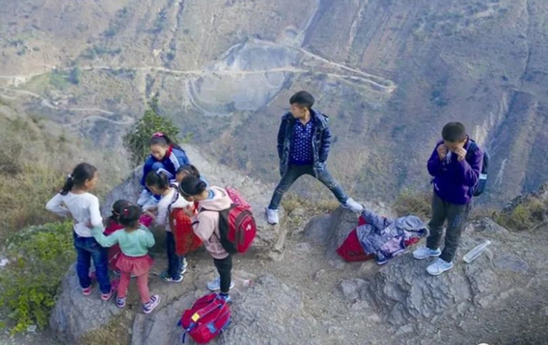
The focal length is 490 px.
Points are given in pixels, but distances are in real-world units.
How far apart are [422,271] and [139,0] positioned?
69.0 metres

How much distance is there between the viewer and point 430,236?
4994mm

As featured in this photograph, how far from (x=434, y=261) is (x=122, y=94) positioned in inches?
2053

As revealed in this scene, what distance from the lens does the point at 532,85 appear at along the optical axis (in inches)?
1745

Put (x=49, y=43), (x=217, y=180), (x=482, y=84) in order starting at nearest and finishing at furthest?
(x=217, y=180), (x=482, y=84), (x=49, y=43)

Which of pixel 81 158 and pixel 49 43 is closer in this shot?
pixel 81 158

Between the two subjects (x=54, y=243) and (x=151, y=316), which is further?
(x=54, y=243)

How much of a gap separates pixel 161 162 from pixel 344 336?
250cm

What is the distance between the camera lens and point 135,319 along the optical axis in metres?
4.84

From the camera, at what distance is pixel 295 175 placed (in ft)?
17.8

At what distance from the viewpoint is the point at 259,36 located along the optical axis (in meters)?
63.6

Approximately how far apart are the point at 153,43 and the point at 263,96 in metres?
16.9

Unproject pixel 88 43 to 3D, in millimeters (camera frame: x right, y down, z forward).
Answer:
(-22815, -15952, 59935)

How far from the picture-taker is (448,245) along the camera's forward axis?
484cm

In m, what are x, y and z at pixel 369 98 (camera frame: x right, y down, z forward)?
(9.72, -7.60, 49.70)

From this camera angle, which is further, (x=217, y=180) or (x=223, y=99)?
(x=223, y=99)

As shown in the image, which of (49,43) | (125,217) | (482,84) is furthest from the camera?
(49,43)

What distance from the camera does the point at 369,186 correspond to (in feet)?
125

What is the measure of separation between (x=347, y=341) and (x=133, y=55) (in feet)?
195

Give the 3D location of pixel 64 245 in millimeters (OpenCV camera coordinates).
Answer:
(-2501, 874, 5805)

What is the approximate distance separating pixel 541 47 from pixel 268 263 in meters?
50.9

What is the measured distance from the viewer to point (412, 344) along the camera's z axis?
466 cm

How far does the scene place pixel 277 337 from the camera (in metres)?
4.49
